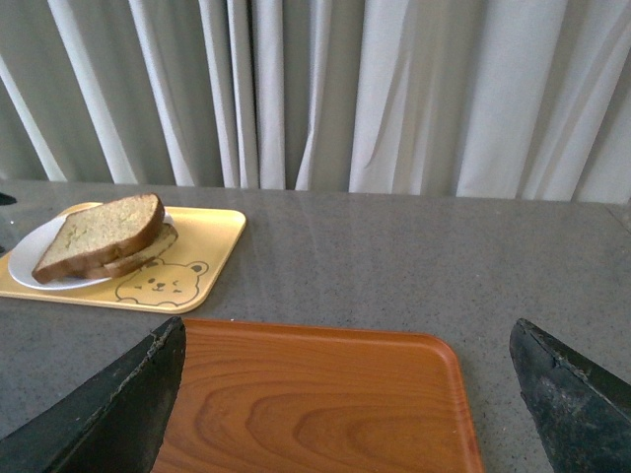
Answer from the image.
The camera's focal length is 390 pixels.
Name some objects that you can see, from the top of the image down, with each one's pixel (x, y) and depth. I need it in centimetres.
- white curtain: [499, 99], 55.4 cm
- bread slice: [169, 235], 51.2 cm
- bread slice: [96, 236], 48.0 cm
- white plate: [28, 252], 52.8 cm
- yellow tray: [183, 275], 50.2 cm
- brown wooden tray: [252, 397], 35.0 cm

